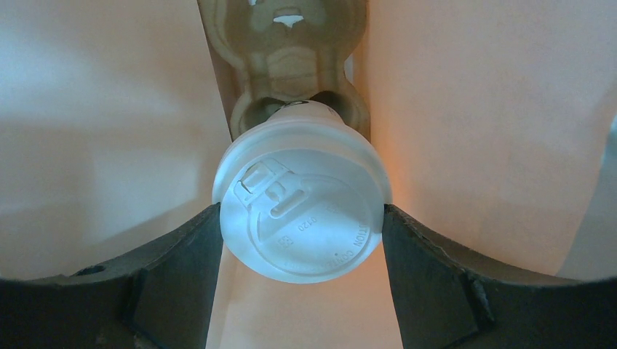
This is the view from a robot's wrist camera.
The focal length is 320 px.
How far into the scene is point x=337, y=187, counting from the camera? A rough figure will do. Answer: about 13 cm
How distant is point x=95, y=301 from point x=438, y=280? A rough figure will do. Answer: about 8 cm
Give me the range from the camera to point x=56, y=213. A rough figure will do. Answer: about 20 cm
